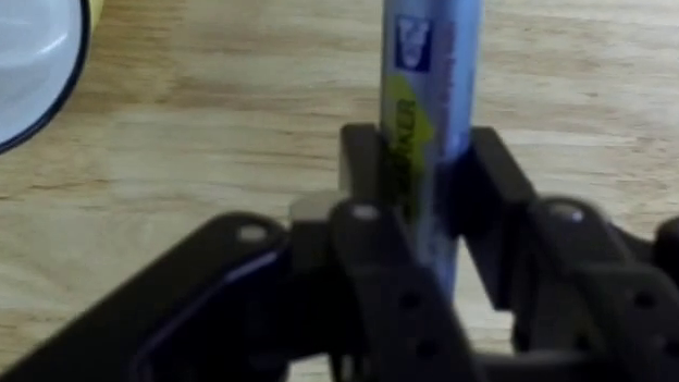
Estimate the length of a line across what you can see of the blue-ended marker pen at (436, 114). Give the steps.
Real size ≈ 1.8 cm
Opposite edges: (379, 111), (470, 116)
Size in the image = sqrt((470 - 379)^2 + (116 - 111)^2) = 91 px
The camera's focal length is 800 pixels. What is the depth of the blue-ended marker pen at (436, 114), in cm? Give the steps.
Depth = focal length * real size / size in the image = 800 * 1.8 / 91 = 15.8 cm
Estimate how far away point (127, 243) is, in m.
0.36
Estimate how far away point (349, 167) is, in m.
0.15
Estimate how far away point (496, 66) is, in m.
0.34
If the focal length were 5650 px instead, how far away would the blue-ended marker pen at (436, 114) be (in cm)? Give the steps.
Depth = focal length * real size / size in the image = 5650 * 1.8 / 91 = 111.8 cm
